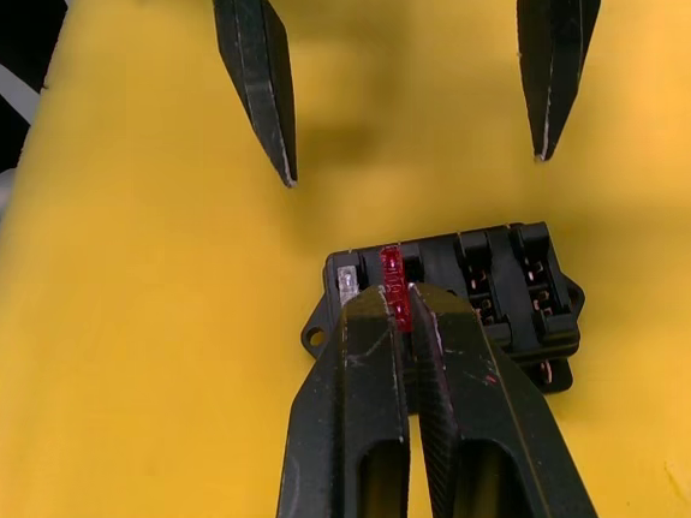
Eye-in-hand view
If I'm looking through this camera, how far away is point <301, 400> (centimeters)?
7
Could you estimate how far point <347, 409> is from the camera (centimeters)?
6
By what amount is point <430, 289> deeper than point <389, 316> (centimeters)?
2
